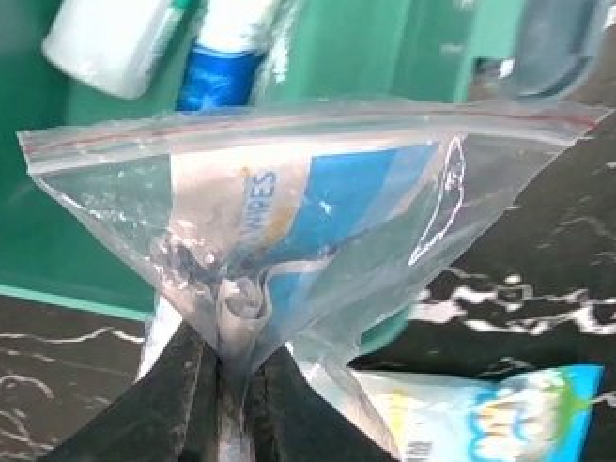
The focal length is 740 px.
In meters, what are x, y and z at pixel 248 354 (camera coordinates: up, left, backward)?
(-0.021, 0.010, -0.122)

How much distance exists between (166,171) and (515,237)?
0.835ft

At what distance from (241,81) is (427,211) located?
17.5 cm

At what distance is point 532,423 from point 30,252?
0.242 m

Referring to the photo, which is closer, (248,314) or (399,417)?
(248,314)

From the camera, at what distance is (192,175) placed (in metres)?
0.120

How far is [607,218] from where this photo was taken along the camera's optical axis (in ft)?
1.123

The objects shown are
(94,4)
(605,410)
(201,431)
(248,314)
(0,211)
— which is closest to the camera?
(201,431)

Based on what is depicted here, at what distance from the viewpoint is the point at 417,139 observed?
0.414 feet

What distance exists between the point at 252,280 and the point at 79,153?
0.036m

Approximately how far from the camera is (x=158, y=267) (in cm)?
12.3

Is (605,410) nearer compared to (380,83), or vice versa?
(380,83)

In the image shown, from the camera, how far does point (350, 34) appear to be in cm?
31.6

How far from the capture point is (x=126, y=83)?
284 millimetres

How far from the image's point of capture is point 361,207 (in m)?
0.128

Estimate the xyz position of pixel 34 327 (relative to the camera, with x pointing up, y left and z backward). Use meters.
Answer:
(-0.049, 0.138, -0.361)

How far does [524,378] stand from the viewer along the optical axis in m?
0.349

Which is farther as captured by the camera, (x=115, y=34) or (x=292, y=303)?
(x=115, y=34)

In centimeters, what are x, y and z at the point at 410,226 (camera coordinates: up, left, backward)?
(0.1, -1.8, -13.4)

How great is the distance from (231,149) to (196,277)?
0.074 ft

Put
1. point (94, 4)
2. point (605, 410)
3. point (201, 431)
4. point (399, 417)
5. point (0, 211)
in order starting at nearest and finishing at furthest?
point (201, 431)
point (0, 211)
point (94, 4)
point (399, 417)
point (605, 410)

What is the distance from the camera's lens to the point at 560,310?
1.167 feet
